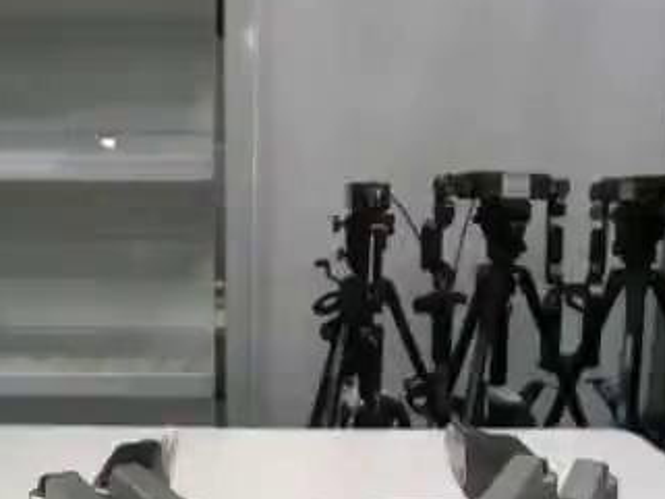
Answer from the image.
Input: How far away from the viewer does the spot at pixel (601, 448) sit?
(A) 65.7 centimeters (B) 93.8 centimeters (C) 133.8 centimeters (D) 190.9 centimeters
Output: (A) 65.7 centimeters
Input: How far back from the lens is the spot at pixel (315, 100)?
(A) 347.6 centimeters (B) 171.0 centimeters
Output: (B) 171.0 centimeters
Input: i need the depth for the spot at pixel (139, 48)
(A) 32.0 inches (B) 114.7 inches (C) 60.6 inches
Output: (C) 60.6 inches
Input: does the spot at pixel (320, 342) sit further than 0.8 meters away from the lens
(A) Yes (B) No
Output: (A) Yes
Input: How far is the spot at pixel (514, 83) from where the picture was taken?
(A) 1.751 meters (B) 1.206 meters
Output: (A) 1.751 meters
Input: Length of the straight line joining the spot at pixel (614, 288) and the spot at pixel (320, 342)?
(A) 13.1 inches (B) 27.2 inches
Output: (B) 27.2 inches
